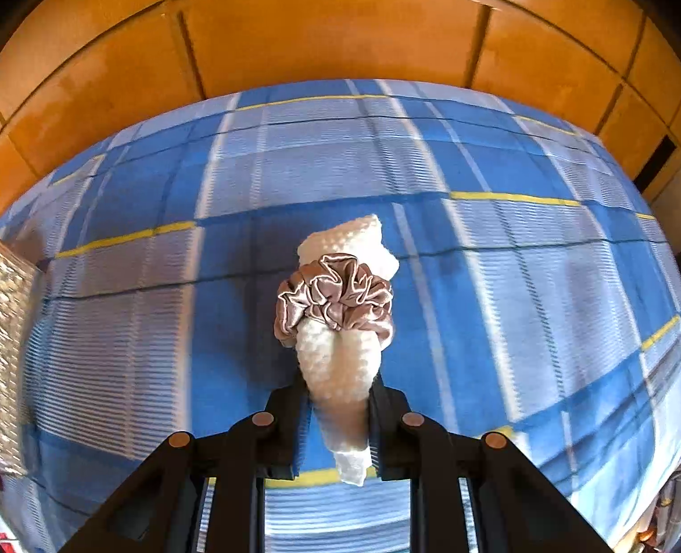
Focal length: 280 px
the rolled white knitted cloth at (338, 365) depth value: 9.2 centimeters.
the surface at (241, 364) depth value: 11.7 centimeters.
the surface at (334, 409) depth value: 8.7 centimeters.
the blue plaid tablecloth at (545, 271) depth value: 14.5 centimeters.
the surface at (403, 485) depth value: 8.9 centimeters.
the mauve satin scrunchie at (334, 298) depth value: 9.8 centimeters.
